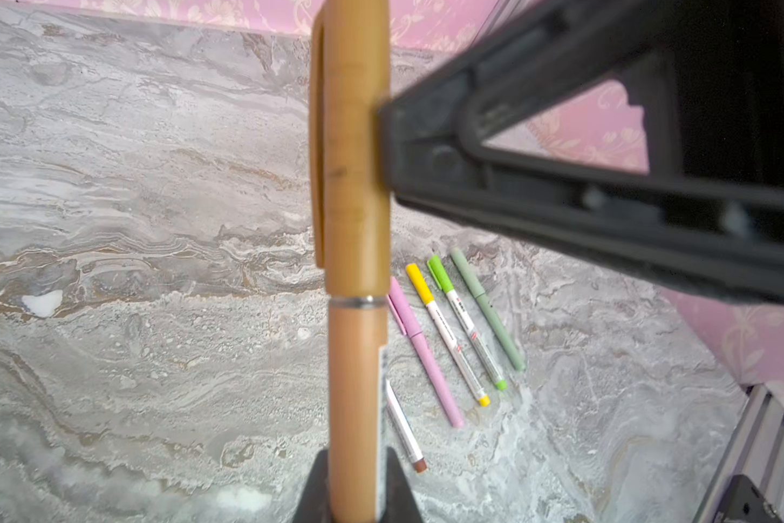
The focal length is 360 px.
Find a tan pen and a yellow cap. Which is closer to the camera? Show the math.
Tan pen: pixel (350, 26), depth: about 6.6 cm
Yellow cap: pixel (411, 267), depth: about 37.8 cm
Comparison: 6.6 < 37.8
Closer to the camera: tan pen
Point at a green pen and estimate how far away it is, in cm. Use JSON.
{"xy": [465, 269], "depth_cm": 40.7}
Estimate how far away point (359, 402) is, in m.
0.067
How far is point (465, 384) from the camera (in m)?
0.342
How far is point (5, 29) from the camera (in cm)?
34.3
